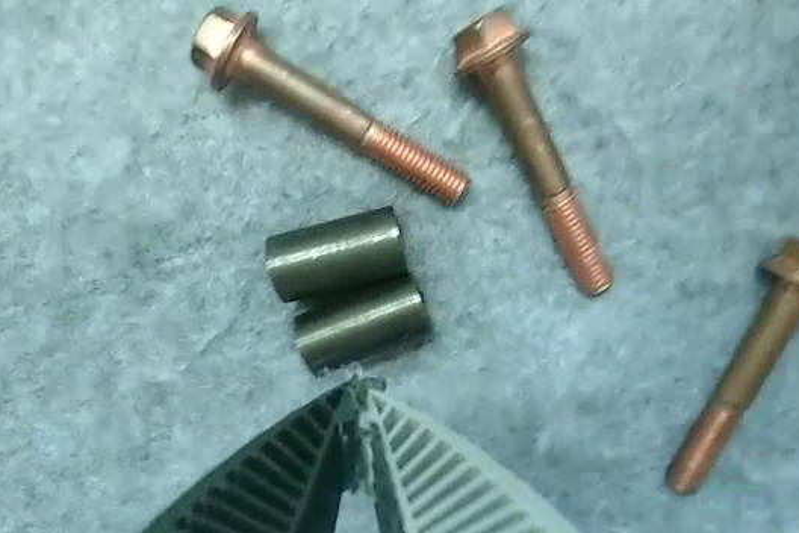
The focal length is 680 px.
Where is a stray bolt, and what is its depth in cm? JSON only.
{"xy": [486, 44], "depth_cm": 15.8}
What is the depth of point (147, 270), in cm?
18.8
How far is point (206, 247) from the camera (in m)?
0.186
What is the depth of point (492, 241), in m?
0.183
